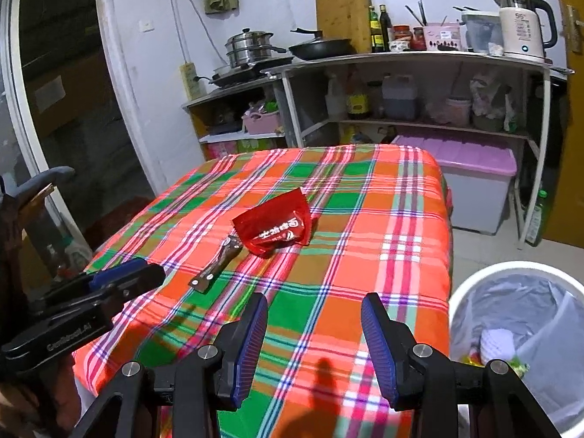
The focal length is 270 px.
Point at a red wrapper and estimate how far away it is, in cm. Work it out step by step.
Location: (281, 219)
Endpoints: (240, 240), (310, 213)
Size in pixels = √((310 - 240)² + (240 - 213)²) = 75 px
Actual size ≈ 9.1 cm
Depth = focal length · actual size / size in pixels = 270 · 9.1 / 75 = 32.8 cm
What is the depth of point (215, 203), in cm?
46.6
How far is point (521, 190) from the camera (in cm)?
98.0
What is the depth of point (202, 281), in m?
0.291
